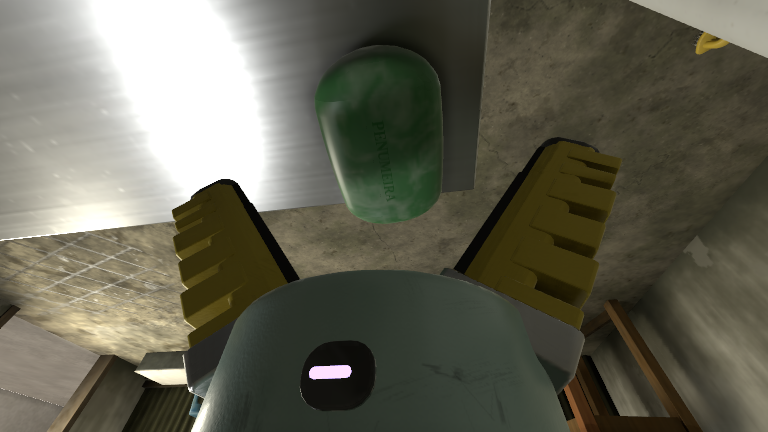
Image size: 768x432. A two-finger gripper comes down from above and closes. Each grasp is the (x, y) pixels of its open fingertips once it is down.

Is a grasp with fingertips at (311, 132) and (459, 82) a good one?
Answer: Yes

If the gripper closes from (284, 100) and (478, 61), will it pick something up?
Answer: Yes

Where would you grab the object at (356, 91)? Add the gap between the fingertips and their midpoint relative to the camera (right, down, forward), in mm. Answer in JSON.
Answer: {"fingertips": [[313, 144], [462, 126]], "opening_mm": 76, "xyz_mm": [1, -41, 144]}

